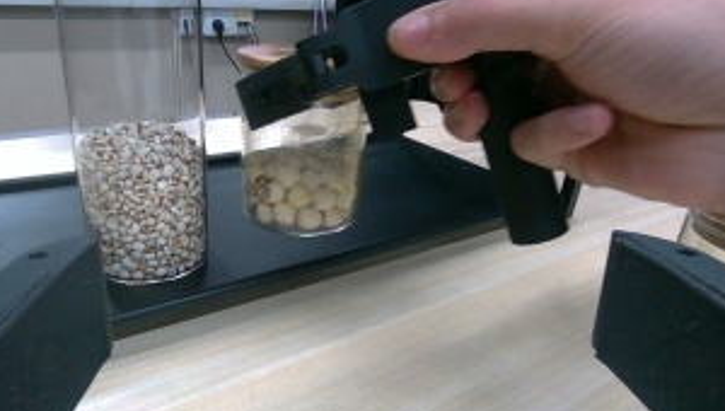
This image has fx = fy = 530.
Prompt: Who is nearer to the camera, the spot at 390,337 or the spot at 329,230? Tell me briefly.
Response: It's the spot at 390,337.

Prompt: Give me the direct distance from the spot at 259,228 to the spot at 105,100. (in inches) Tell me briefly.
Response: It's about 5.6 inches.

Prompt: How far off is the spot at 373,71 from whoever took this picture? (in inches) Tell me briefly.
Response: The spot at 373,71 sits about 8.5 inches away.

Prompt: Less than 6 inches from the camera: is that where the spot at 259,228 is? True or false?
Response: False.

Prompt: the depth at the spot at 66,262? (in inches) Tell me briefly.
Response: Approximately 3.0 inches.

